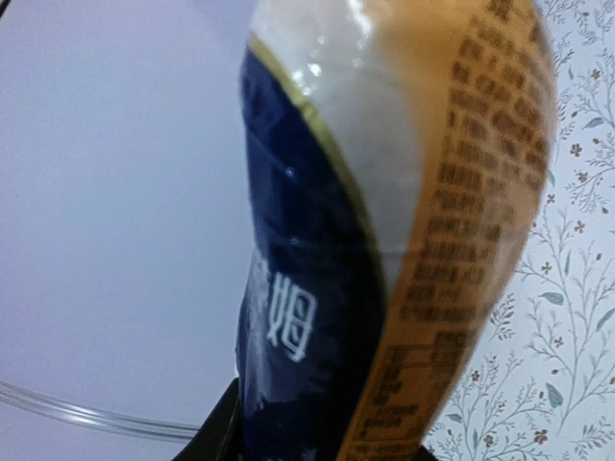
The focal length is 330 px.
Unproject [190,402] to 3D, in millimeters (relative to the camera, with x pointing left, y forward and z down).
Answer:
(232, 576, 360)

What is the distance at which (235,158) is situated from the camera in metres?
0.606

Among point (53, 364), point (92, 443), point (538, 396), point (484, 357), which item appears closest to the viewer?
point (538, 396)

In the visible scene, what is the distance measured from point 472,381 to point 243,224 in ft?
1.541

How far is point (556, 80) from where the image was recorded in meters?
0.314

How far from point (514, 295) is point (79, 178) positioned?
0.713m

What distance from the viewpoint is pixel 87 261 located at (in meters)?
0.511

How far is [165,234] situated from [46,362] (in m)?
0.374

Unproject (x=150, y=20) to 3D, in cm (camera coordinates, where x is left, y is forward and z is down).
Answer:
(31.7, 53.2, -42.4)

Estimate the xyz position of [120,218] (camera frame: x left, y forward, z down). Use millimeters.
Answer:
(335, 533, -15)

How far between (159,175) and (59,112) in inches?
9.88

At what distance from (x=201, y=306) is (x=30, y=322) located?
1.184ft

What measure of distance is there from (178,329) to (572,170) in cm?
67.2

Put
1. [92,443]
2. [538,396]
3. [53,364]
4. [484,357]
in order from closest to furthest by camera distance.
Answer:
[538,396]
[484,357]
[92,443]
[53,364]

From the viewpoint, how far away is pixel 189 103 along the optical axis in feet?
1.876

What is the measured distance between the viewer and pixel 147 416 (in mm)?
544

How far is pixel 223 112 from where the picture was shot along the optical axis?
596 millimetres

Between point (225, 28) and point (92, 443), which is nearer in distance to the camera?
point (92, 443)

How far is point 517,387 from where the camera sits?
298 mm

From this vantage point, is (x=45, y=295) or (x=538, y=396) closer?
(x=538, y=396)

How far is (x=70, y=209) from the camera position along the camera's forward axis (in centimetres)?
49.8

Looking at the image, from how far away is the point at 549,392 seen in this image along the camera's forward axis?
257 millimetres

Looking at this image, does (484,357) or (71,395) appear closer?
(484,357)
